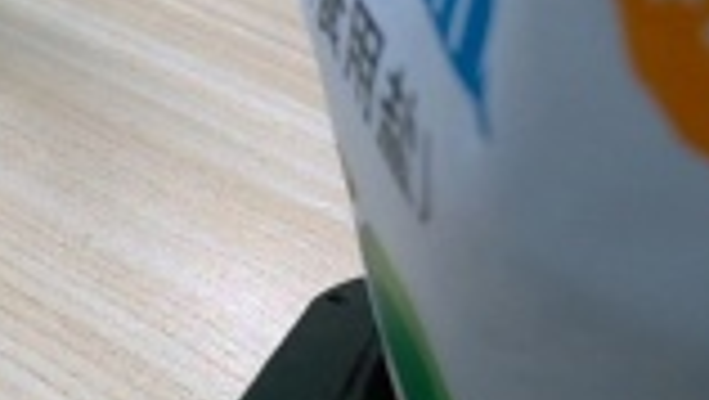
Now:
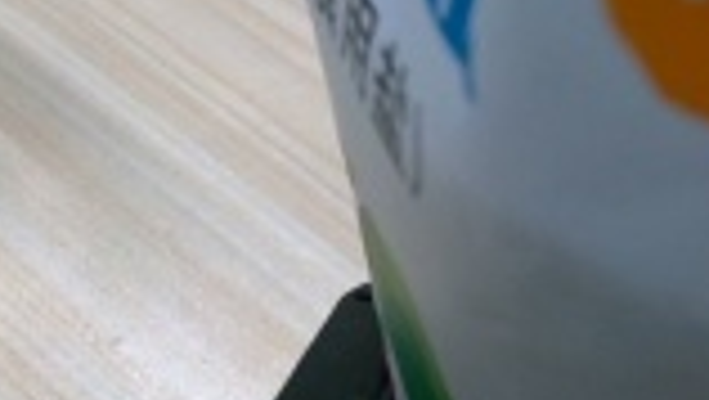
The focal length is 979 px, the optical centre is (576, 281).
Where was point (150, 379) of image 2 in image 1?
[127, 267]
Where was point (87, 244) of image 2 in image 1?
[45, 152]
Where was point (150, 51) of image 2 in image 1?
out of view
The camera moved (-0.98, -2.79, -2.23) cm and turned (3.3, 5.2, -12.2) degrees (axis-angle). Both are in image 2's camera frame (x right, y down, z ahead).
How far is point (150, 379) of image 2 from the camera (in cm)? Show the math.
Match in image 1: (127, 267)
Lens distortion: small
With the camera's turn undone = (127, 267) rotated by (-3.3, -5.2, 12.2) degrees = (24, 215)
Parallax in y = 215 − 379 = -164 px
Pixels from centre = 215 − 281 = -66 px
Depth = (focal length × move down − pixels from centre × move ahead) ÷ parallax = (979 × (-2.79) − (-66) × (-2.23)) ÷ (-164) = (-2731.41 − 147.18) ÷ (-164) = -2878.59 ÷ (-164) = 17.6 cm
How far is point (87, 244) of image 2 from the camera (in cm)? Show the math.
Match in image 1: (45, 152)
Lens distortion: small
With the camera's turn undone = (45, 152) rotated by (-3.3, -5.2, 12.2) degrees = (-34, 80)
Parallax in y = 80 − 244 = -164 px
Pixels from centre = 80 − 281 = -201 px
Depth = (focal length × move down − pixels from centre × move ahead) ÷ parallax = (979 × (-2.79) − (-201) × (-2.23)) ÷ (-164) = (-2731.41 − 448.23) ÷ (-164) = -3179.64 ÷ (-164) = 19.4 cm
